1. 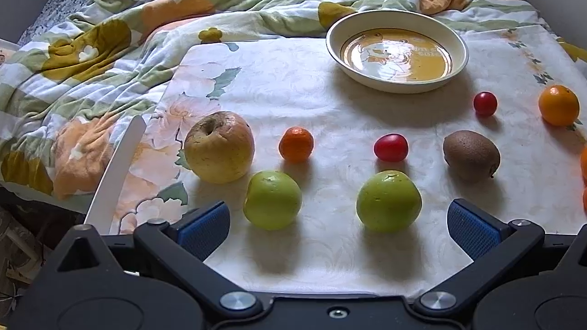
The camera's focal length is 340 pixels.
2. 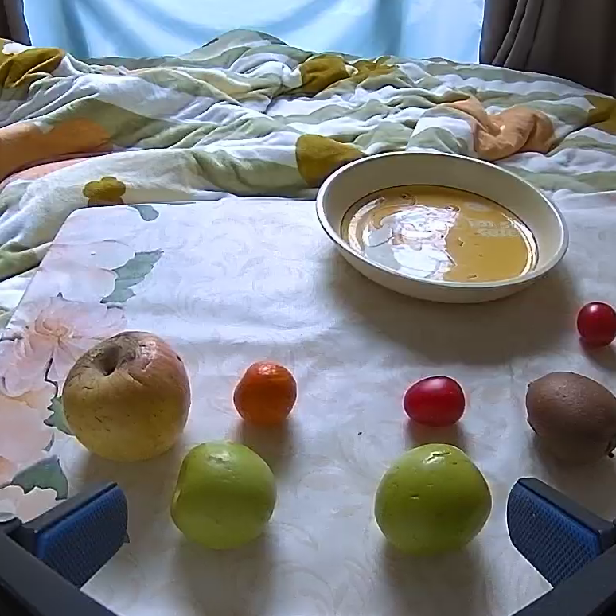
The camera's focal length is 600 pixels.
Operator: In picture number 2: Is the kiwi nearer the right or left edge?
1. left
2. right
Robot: 2.
